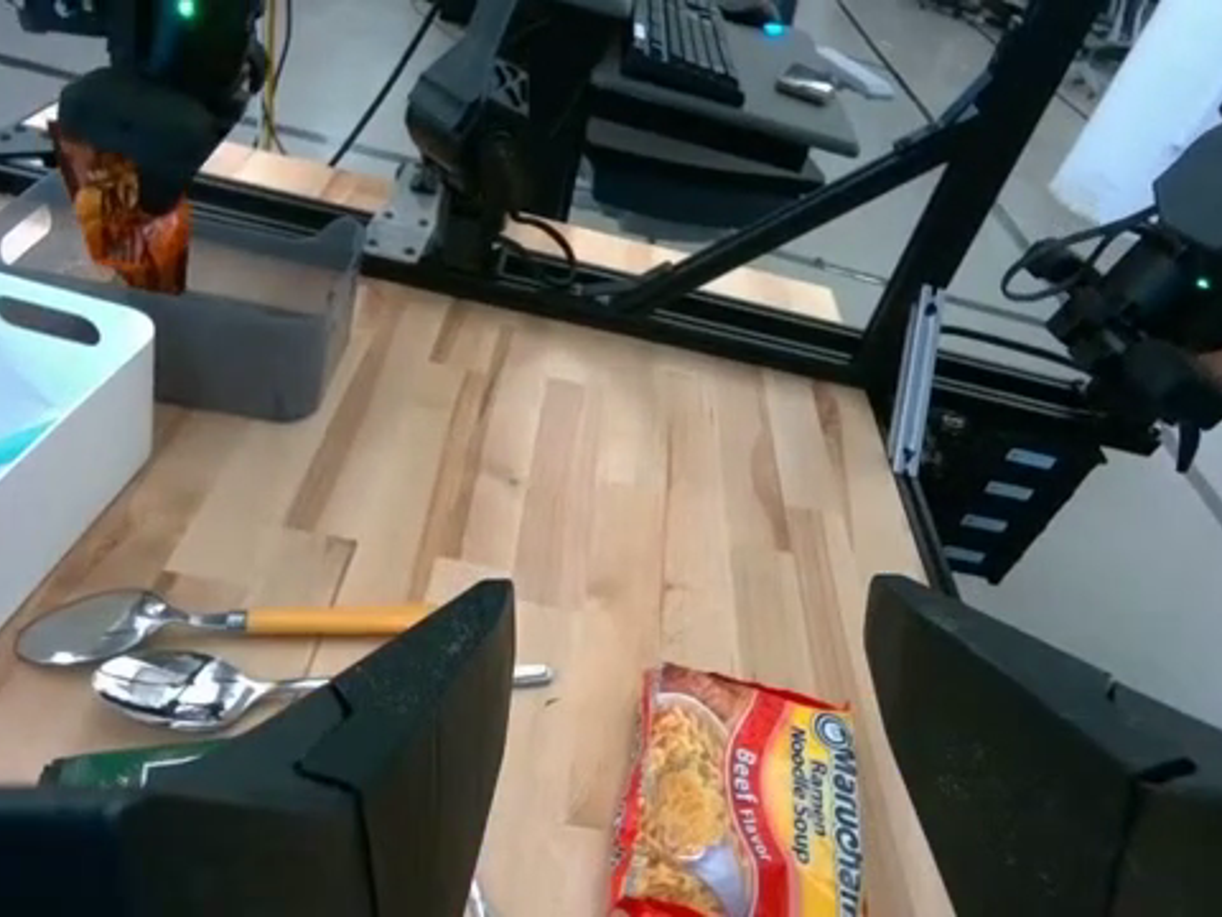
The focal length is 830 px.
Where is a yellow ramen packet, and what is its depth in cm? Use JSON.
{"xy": [739, 824], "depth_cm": 34.7}
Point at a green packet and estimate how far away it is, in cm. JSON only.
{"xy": [110, 767], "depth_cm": 31.2}
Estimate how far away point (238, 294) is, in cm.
56.9
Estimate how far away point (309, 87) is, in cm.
286.8
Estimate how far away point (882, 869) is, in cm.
39.0
